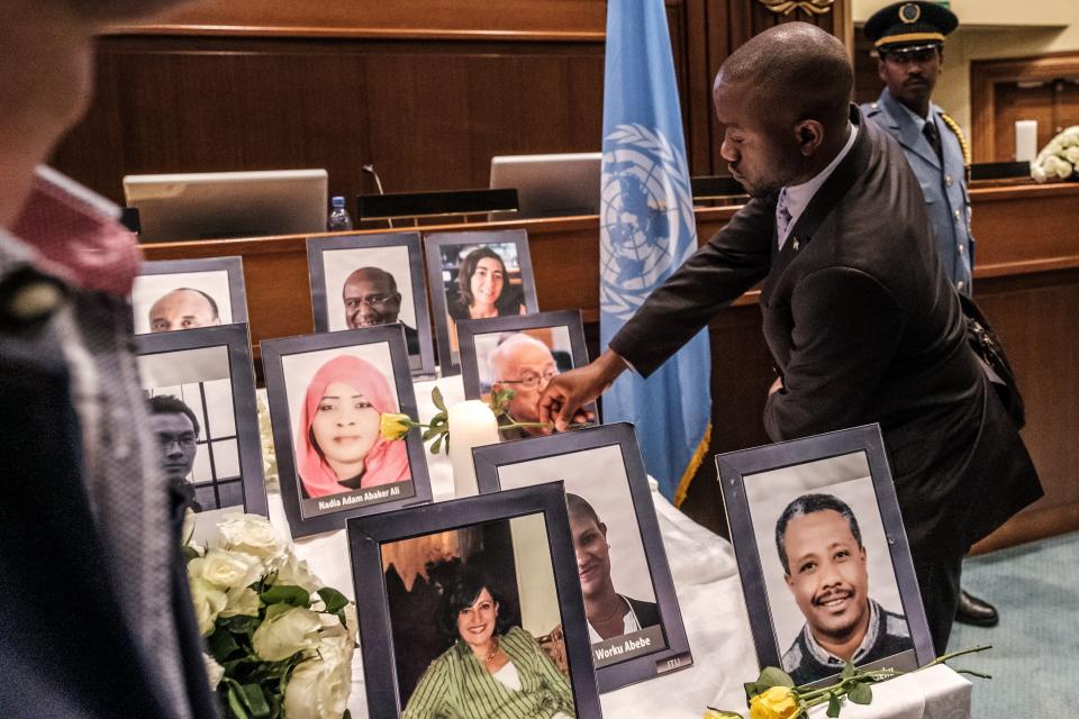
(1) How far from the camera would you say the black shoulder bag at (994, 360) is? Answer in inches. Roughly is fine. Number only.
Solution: 106
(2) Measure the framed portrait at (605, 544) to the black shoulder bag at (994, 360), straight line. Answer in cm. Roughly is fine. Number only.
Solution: 104
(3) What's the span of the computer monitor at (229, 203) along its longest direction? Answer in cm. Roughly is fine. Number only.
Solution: 48
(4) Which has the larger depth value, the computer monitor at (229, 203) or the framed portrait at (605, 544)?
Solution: computer monitor
